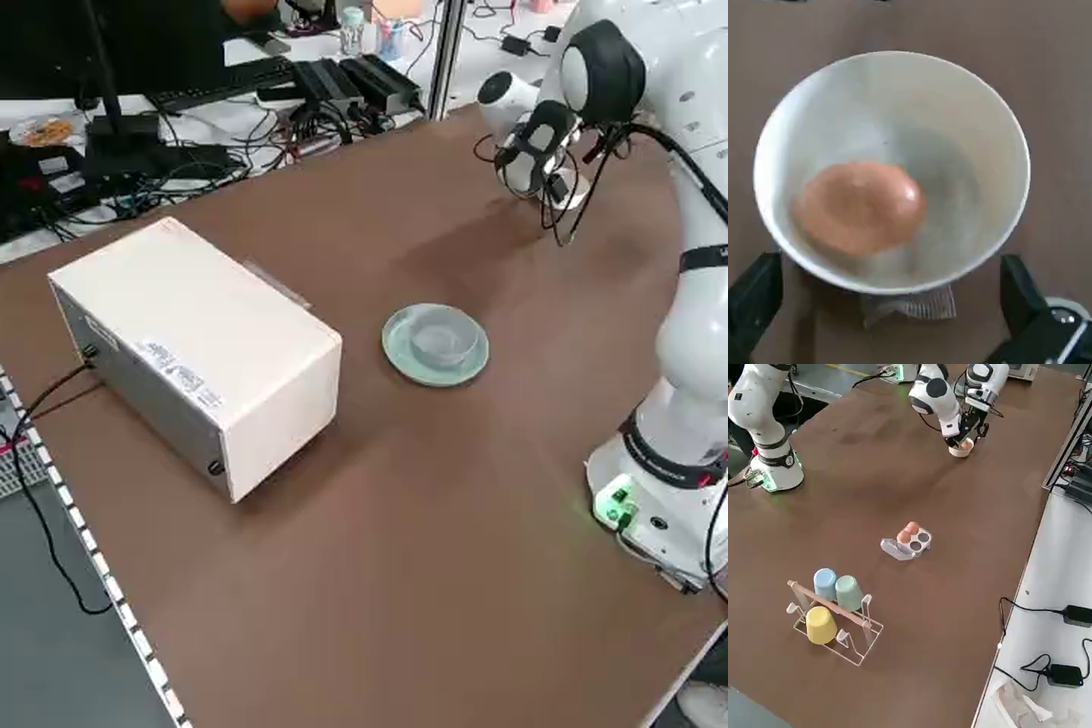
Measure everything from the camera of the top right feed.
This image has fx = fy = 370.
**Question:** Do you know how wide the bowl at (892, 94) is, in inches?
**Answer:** 4.3 in

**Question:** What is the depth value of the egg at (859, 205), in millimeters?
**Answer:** 163 mm

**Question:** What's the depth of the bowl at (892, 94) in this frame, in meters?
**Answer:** 0.187 m

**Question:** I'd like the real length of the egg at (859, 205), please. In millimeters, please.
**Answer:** 60 mm

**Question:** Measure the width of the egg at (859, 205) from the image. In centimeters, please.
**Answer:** 4.2 cm

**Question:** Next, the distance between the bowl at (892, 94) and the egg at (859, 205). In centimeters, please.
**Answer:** 5.8 cm

